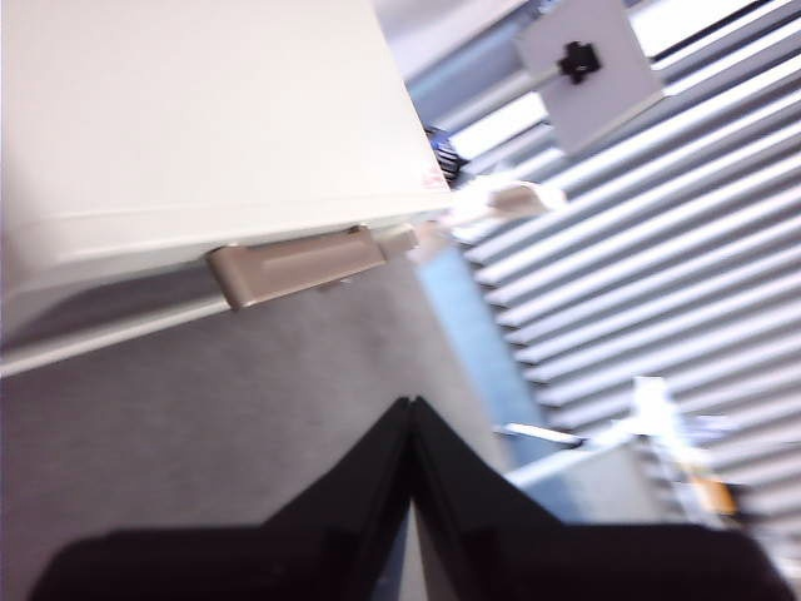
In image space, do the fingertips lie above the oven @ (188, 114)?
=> no
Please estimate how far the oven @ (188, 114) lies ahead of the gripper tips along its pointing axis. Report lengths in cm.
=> 13.8cm
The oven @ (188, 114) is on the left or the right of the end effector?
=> left
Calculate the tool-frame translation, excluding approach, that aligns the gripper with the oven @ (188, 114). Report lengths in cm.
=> left 9.0cm, up 6.1cm
